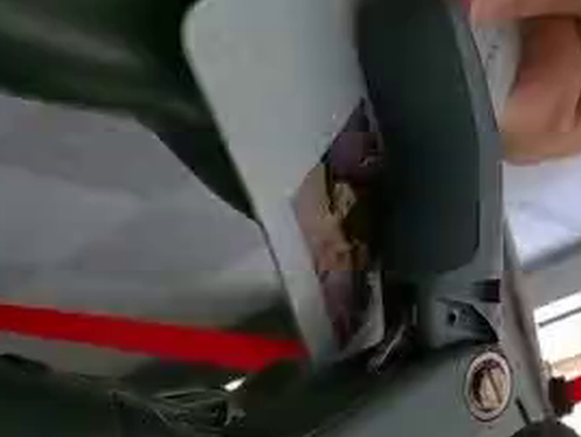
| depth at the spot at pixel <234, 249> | 304cm |
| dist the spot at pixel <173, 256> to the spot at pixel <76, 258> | 29cm |
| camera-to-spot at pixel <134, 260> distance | 300cm |
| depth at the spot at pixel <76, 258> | 290cm |
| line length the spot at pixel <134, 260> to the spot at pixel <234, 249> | 31cm |
